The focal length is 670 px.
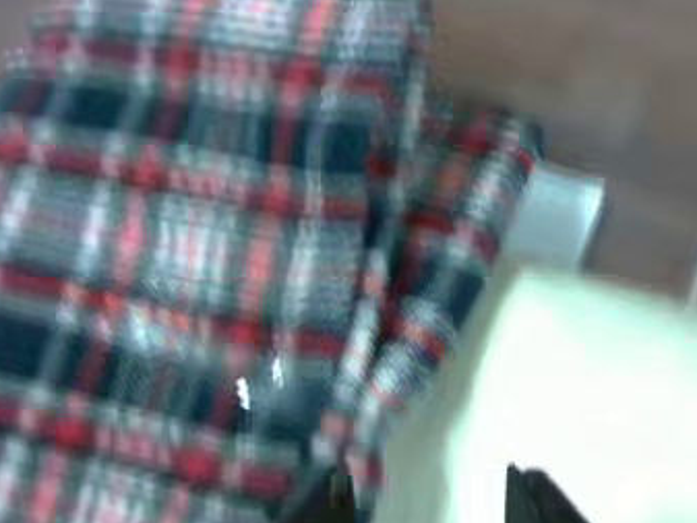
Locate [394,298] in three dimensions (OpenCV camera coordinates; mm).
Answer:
(14, 11, 193)

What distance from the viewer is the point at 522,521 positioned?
7.9 cm

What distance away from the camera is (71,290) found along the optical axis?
0.670ft

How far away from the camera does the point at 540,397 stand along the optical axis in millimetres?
194

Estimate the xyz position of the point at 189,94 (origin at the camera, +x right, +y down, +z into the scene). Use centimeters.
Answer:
(-4.6, -5.0, 20.6)

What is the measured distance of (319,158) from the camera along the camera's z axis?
0.192m

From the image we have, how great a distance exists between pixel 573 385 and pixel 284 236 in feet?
0.312

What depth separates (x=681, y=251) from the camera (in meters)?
0.241

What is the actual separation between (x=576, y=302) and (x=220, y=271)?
10.7cm

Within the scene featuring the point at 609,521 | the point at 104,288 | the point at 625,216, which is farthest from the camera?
the point at 625,216

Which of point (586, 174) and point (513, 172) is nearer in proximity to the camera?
point (513, 172)

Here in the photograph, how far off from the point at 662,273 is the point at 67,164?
8.16 inches

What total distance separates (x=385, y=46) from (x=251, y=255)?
0.071 meters

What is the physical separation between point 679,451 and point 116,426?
0.514 feet

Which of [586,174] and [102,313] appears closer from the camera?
[102,313]

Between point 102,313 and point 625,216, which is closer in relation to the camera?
point 102,313

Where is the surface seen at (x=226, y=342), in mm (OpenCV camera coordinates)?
(-32, 22, 189)

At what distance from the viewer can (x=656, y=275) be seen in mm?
241

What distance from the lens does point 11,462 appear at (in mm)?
197

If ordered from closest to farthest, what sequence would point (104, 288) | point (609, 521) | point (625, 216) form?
point (609, 521) → point (104, 288) → point (625, 216)

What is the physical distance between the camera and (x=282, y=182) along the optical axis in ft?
0.637

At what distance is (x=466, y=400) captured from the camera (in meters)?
0.199

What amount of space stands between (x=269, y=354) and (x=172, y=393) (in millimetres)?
29
